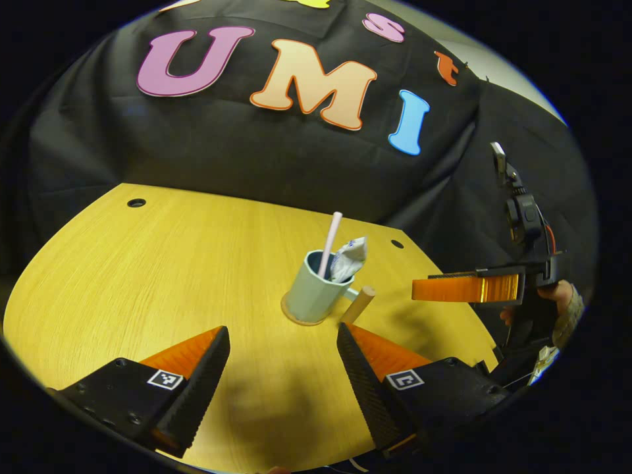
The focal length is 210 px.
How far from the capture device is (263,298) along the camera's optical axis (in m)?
0.338

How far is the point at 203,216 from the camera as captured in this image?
1.579ft

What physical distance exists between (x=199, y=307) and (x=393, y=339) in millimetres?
358

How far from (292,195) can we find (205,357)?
2.062ft

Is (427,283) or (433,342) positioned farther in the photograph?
(433,342)

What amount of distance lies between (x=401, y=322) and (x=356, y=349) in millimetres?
362

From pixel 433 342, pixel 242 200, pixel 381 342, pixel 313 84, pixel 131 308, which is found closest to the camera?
pixel 381 342

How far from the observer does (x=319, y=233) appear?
62.5cm

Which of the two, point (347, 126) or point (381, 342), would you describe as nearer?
point (381, 342)

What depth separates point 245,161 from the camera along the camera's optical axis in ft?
1.804

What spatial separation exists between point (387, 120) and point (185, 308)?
2.632ft

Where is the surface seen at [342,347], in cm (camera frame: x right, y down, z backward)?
(2.1, 8.7, -12.8)

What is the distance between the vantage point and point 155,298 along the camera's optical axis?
0.787 feet

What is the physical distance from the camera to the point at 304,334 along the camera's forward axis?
304 mm

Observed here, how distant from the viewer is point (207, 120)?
43.2cm

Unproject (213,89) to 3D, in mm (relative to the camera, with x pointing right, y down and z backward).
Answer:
(-247, -452, -376)

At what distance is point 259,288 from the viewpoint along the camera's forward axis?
35.6 cm
